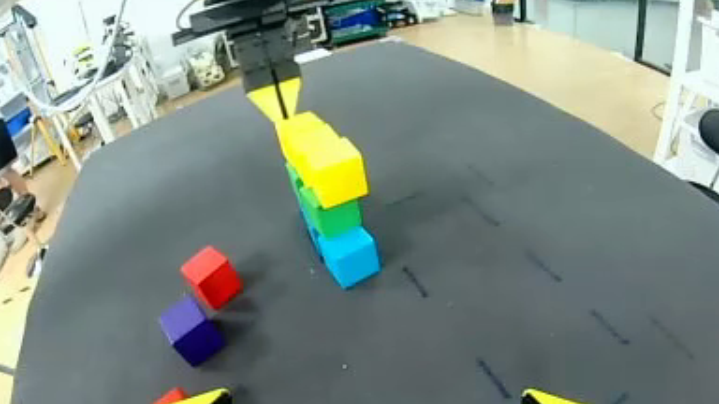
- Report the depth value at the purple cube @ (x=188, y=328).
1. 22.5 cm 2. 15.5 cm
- 1.
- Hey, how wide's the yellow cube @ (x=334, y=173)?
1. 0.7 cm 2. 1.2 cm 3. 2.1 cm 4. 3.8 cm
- 4.
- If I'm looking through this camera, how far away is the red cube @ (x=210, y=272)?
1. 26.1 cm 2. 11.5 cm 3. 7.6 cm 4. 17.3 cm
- 1.
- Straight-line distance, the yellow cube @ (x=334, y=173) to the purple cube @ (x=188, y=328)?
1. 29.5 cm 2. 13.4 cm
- 2.
